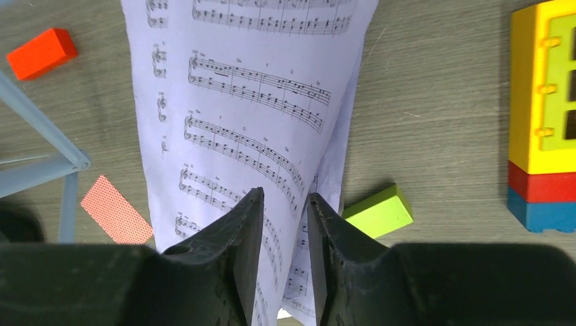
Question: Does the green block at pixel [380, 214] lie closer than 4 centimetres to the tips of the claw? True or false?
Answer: False

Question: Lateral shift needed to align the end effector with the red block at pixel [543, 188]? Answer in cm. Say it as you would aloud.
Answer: Right: sixteen centimetres

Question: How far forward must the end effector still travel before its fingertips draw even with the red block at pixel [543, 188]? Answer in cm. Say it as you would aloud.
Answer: Two centimetres

